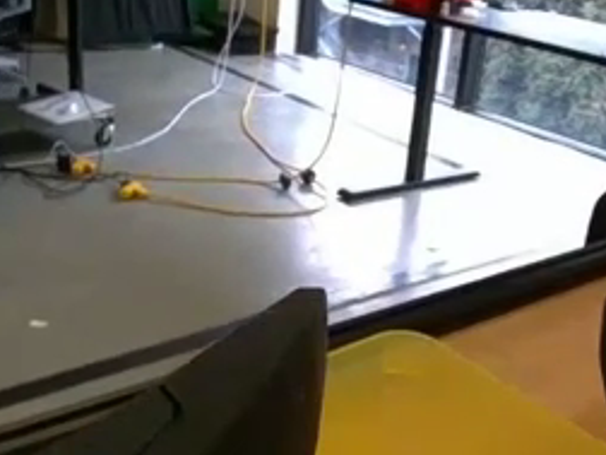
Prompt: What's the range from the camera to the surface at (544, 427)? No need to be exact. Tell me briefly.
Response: Approximately 0.3 m.

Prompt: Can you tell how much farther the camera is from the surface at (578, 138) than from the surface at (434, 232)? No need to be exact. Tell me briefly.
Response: 0.9 m, approximately.

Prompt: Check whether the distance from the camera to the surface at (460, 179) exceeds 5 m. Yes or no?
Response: no

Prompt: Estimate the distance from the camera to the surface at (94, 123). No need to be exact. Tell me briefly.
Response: It's roughly 3.3 m from the lens.

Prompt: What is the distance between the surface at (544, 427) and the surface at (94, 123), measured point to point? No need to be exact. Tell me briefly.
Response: Close to 3.2 m.

